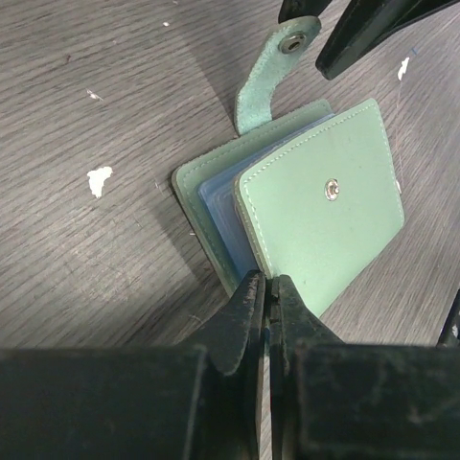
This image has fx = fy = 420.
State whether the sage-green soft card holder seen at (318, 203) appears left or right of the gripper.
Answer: Right
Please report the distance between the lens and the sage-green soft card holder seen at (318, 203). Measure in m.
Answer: 0.161 m
